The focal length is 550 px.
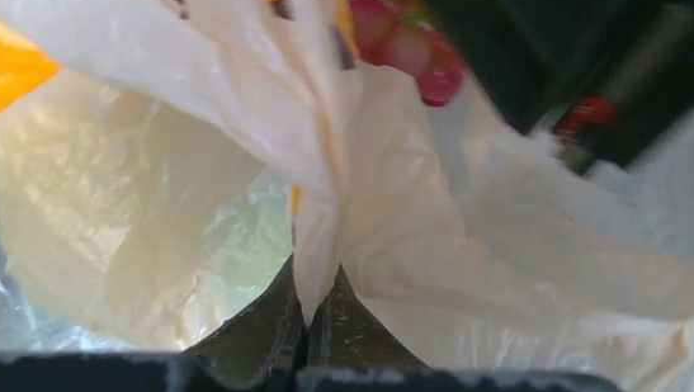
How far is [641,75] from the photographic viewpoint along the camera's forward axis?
114mm

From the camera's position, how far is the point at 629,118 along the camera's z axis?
4.77 inches

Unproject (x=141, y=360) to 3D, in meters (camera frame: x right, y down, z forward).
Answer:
(-0.013, 0.010, 0.034)

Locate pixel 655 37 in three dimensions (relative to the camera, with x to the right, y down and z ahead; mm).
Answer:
(61, -31, 108)

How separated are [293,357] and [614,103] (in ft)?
0.30

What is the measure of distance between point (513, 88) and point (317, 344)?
96 mm

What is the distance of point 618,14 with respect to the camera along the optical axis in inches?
4.45

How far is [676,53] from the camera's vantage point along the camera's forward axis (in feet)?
0.34

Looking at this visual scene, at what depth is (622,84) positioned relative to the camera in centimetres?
11.8

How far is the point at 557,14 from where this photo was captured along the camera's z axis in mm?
133

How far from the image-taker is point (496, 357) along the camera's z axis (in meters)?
0.32

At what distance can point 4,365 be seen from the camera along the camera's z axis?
0.03 meters

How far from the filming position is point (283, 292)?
10.9cm

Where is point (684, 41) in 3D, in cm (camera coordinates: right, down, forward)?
(6.3, -2.9, 10.2)
